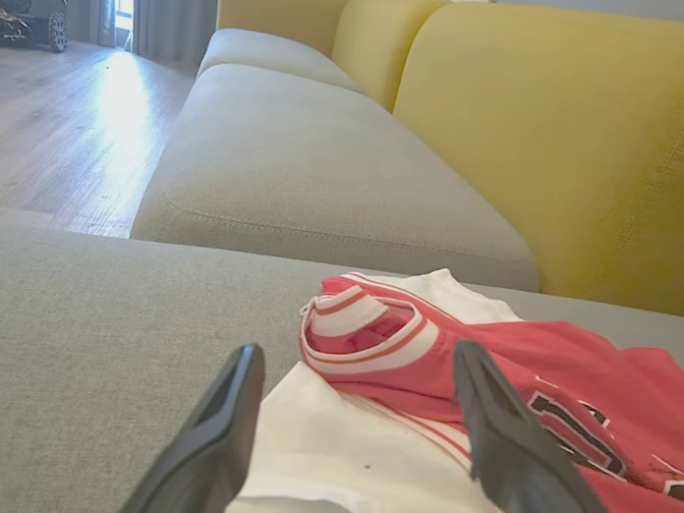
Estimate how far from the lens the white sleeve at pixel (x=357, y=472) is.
Around 21.2 centimeters.

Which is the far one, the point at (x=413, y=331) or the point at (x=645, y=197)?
The point at (x=645, y=197).

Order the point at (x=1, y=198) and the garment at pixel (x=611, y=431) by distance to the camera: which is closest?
The garment at pixel (x=611, y=431).

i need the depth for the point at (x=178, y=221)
Around 57.0 centimeters.

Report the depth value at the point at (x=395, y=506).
Around 19.5 centimeters.

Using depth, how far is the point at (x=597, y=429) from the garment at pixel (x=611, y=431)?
Around 2.4 centimeters.

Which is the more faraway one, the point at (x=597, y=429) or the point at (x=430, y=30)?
The point at (x=430, y=30).

